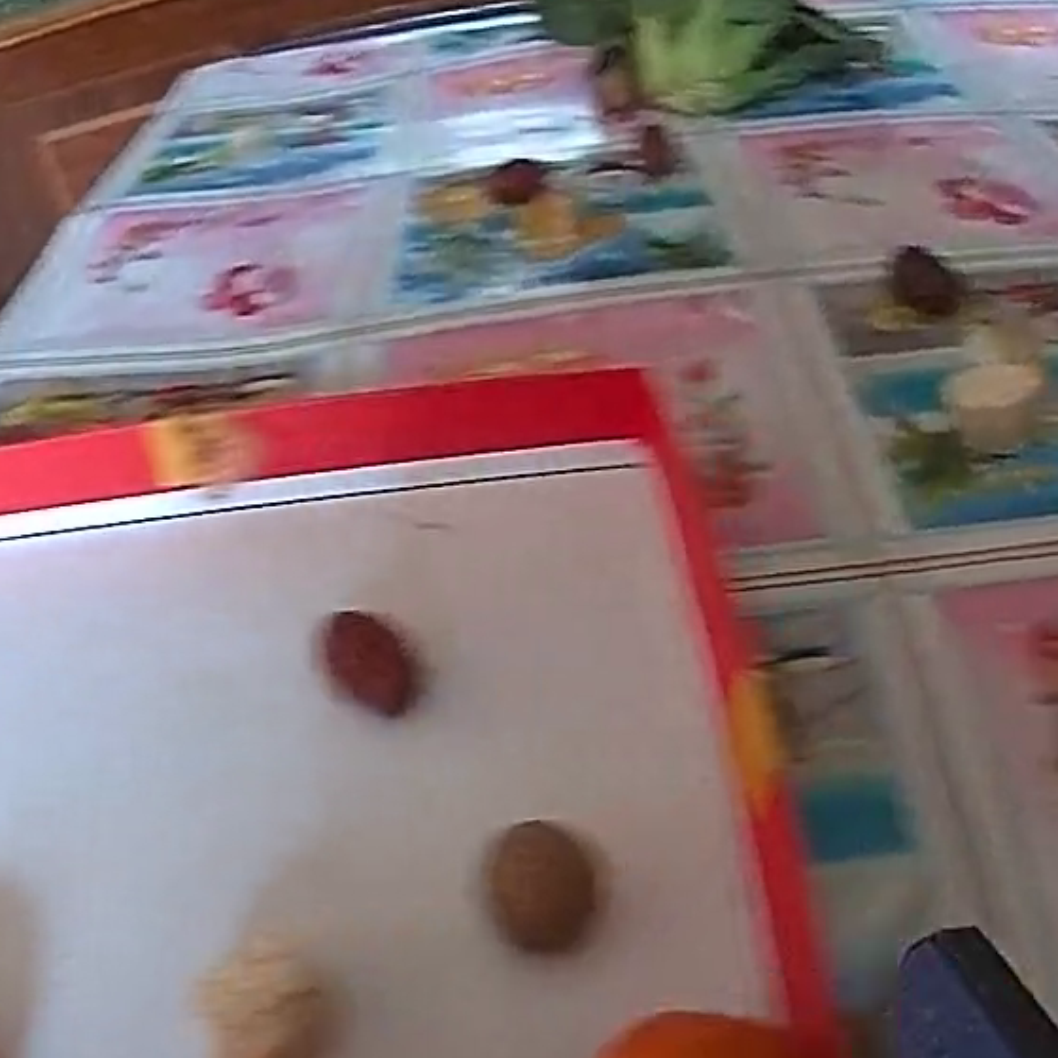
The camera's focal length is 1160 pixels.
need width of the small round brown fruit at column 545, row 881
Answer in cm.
Roughly 1.9 cm.
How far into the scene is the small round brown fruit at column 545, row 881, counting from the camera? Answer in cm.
I'd say 19.2 cm.
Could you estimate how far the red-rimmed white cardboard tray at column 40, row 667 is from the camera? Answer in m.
0.282 m from the camera.
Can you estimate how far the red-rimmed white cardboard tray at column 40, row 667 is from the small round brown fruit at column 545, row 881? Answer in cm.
Just about 15.0 cm.
